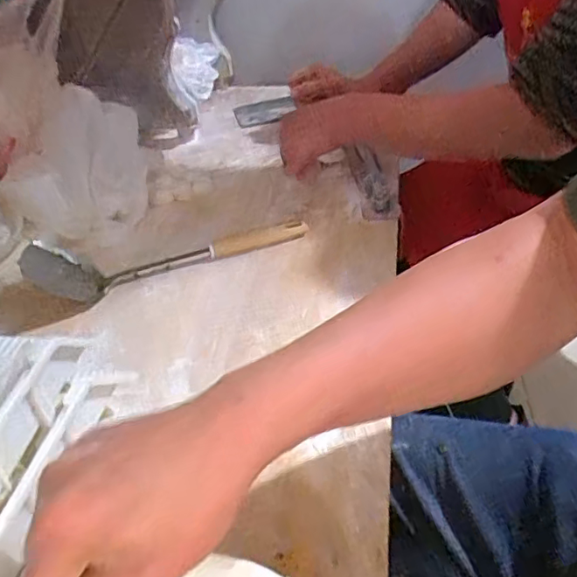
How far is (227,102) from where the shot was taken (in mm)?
1096

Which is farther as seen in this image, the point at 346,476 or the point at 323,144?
the point at 323,144

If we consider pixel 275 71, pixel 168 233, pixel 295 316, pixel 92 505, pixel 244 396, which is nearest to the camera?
pixel 92 505

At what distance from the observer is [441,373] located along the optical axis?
319mm

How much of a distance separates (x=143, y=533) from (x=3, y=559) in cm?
12.8

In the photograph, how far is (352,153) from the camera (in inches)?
29.87

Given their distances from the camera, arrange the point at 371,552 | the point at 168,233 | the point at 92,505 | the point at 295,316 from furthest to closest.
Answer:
the point at 168,233, the point at 295,316, the point at 371,552, the point at 92,505

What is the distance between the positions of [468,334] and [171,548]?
19.0 cm

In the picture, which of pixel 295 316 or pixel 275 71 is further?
pixel 275 71

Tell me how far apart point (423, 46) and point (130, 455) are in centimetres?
84.2

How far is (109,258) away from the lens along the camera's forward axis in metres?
0.71

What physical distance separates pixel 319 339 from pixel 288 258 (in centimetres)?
35.9

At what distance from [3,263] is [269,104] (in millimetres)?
576

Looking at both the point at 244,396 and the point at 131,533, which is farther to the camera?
the point at 244,396

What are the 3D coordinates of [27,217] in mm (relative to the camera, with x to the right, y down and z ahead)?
(-342, -93, 741)

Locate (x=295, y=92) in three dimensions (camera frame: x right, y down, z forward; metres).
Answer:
(0.010, -0.302, 0.868)

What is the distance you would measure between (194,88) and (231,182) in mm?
270

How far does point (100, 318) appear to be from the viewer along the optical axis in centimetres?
59.4

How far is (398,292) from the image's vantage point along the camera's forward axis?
1.116 feet

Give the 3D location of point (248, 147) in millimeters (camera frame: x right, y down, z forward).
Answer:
(-65, -232, 927)

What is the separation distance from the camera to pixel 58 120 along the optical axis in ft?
2.71

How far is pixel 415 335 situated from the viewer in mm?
310

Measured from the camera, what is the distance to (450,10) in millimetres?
886
